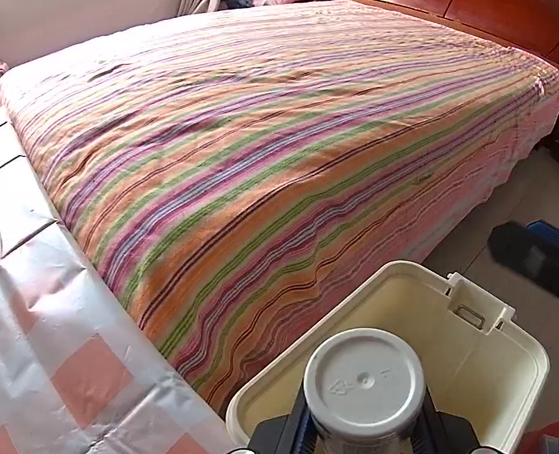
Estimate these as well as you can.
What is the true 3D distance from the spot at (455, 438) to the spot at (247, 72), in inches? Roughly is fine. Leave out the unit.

30

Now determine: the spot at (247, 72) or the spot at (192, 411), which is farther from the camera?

spot at (247, 72)

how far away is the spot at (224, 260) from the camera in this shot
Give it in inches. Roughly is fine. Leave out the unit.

14

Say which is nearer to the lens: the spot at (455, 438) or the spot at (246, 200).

spot at (455, 438)

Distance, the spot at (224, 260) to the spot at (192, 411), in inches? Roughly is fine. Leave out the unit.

6

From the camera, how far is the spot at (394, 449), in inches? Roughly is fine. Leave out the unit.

3

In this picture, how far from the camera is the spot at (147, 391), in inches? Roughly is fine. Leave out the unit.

9

